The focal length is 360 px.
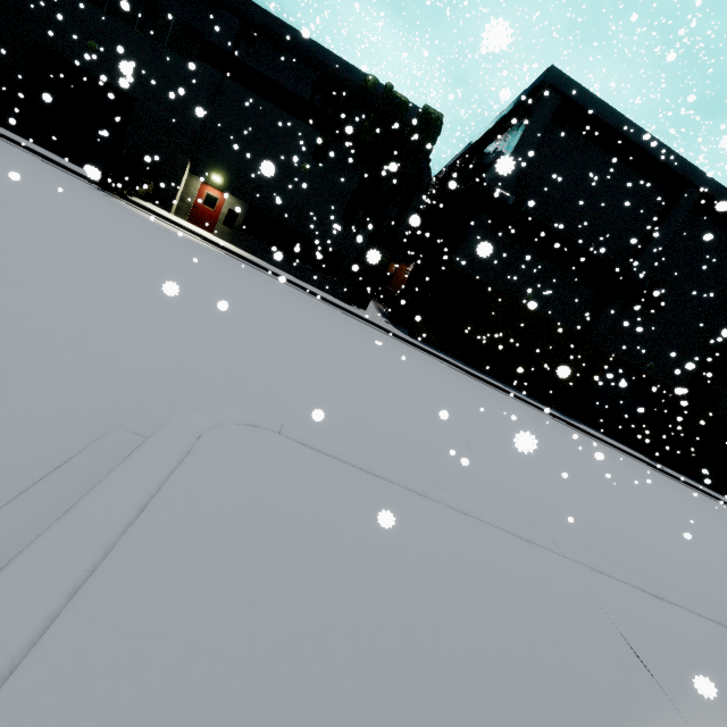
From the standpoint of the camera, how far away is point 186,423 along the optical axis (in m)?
3.64

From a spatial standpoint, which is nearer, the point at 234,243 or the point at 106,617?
the point at 106,617

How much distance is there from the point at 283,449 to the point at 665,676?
459 centimetres

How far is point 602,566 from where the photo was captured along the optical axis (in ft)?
17.5

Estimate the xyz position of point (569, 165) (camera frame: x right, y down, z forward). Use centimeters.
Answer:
(1176, -1131, 2073)

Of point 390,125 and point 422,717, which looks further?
point 390,125

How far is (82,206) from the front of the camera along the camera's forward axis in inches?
475

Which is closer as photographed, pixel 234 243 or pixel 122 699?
pixel 122 699

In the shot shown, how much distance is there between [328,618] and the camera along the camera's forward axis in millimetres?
2490

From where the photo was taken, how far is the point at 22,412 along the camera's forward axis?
315 centimetres

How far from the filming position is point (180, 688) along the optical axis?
1760mm

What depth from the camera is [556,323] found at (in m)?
23.2

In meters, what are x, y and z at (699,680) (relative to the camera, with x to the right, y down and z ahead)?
(1.57, 1.48, 1.70)

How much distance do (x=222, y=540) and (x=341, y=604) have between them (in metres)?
0.98

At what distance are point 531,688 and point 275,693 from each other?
2055 mm

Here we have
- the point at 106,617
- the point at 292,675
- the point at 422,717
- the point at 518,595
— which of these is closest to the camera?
the point at 106,617

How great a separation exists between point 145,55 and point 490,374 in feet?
84.2

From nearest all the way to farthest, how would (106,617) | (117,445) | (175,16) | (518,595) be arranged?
(106,617) → (117,445) → (518,595) → (175,16)

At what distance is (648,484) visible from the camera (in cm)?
1653

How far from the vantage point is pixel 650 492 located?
49.0ft

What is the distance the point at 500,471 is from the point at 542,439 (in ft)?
23.8

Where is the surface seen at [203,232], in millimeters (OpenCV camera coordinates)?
(-8630, -7095, 19656)

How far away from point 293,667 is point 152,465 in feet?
5.88
